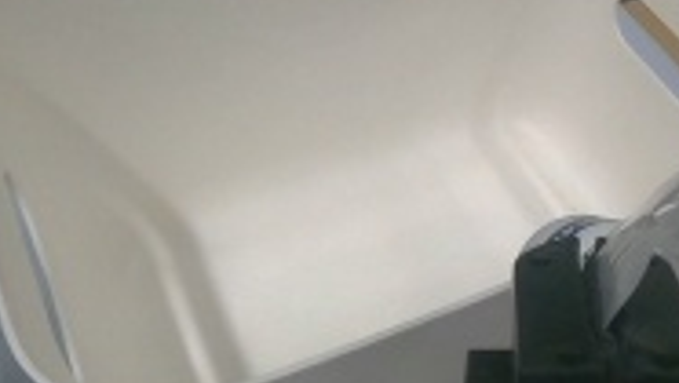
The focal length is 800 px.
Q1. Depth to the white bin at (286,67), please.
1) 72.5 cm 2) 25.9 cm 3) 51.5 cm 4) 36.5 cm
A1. 4

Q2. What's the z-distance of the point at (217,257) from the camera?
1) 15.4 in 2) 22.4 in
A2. 1

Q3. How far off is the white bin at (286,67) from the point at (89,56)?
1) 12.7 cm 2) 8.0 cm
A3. 2

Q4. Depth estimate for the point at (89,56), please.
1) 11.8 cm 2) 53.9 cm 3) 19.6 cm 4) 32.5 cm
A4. 4

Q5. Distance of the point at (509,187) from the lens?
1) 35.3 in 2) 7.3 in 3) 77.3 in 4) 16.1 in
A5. 4

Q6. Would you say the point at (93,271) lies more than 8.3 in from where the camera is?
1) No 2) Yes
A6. 2

